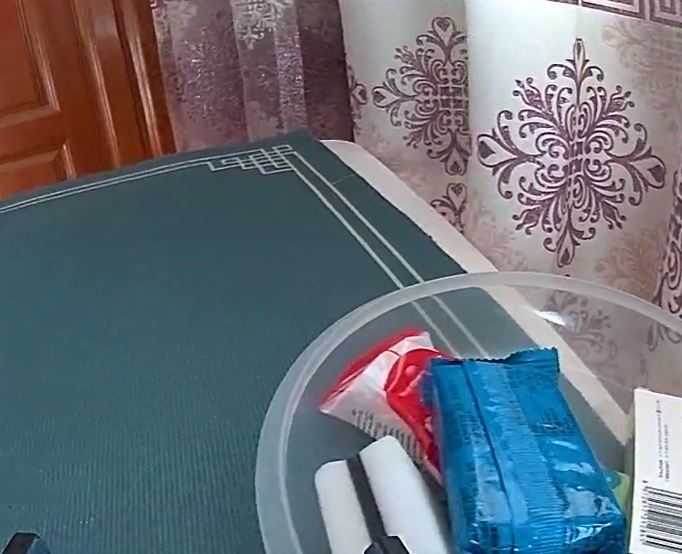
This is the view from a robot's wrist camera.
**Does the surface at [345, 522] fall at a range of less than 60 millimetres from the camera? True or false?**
false

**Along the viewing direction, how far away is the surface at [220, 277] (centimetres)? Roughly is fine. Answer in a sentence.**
The z-distance from the camera to the surface at [220, 277] is 34 centimetres.

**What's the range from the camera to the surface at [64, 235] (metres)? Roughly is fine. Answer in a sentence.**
The distance between the lens and the surface at [64, 235] is 0.41 metres.

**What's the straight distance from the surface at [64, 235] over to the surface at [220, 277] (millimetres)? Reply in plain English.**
Straight-line distance, the surface at [64, 235] to the surface at [220, 277]: 161 millimetres.

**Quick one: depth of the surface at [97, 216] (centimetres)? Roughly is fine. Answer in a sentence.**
The surface at [97, 216] appears at a camera distance of 43 centimetres.

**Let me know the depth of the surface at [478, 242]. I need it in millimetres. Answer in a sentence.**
Measured from the camera, the surface at [478, 242] is 369 millimetres away.

